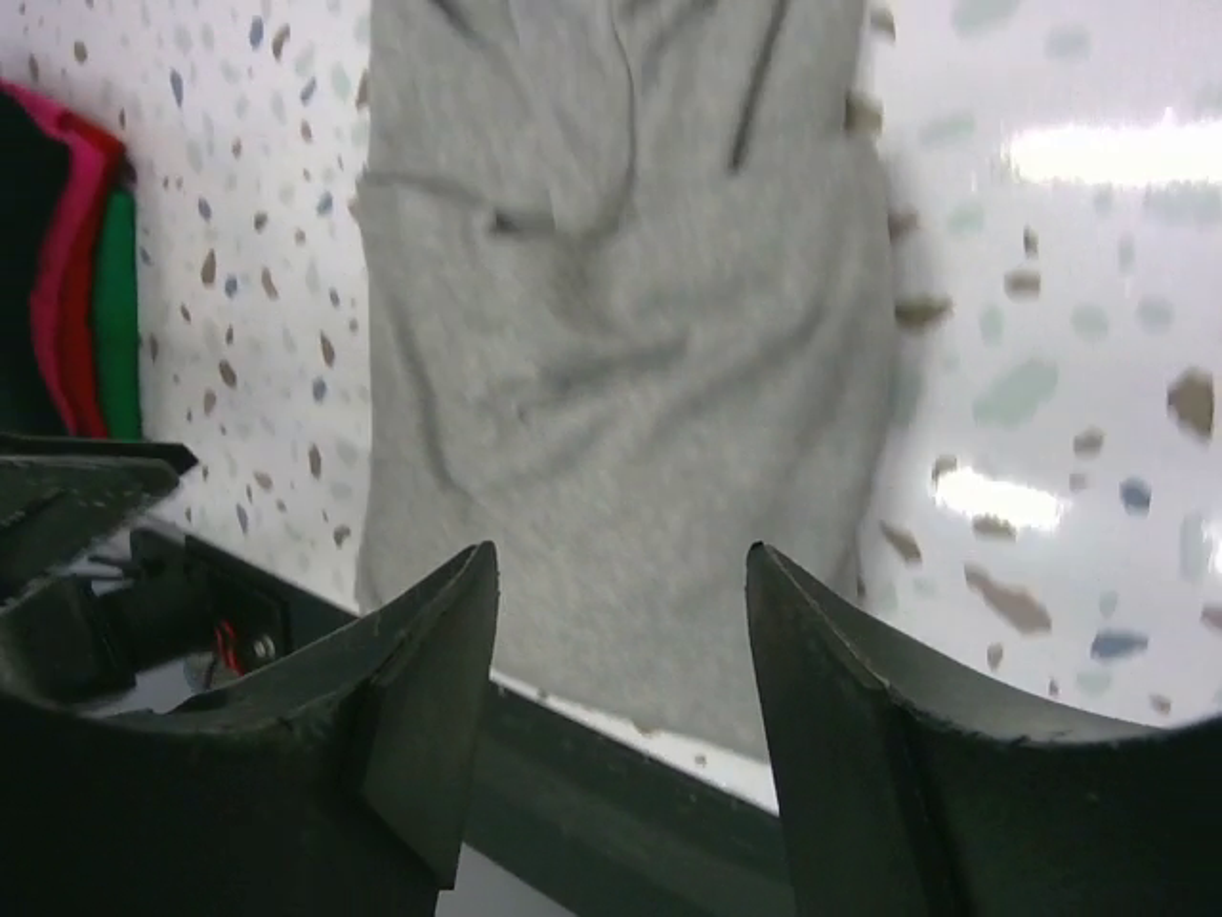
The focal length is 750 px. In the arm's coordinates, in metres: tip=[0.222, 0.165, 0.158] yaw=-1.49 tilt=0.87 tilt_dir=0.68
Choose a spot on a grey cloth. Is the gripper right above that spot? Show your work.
Grey cloth: at (621, 211)
Going straight down, the gripper lands at: (843, 456)
Offset right in the picture ~ -0.077 m
Offset up in the picture ~ 0.086 m
Picture right, in the arm's axes = (cos(yaw), sin(yaw)) = (cos(-1.49), sin(-1.49)) = (0.081, -0.997)
Picture up, in the arm's axes = (-sin(yaw), cos(yaw)) = (0.997, 0.081)
Move = offset right * picture right + offset up * picture up = -0.077 * (0.081, -0.997) + 0.086 * (0.997, 0.081) = (0.080, 0.084) m
Goal = tip + move = (0.222, 0.165) + (0.080, 0.084) = (0.302, 0.249) m
Distance to move = sqrt(0.080**2 + 0.084**2) = 0.116 m
Lined up (within 0.02 m)? 0.116 >= 0.02, so no
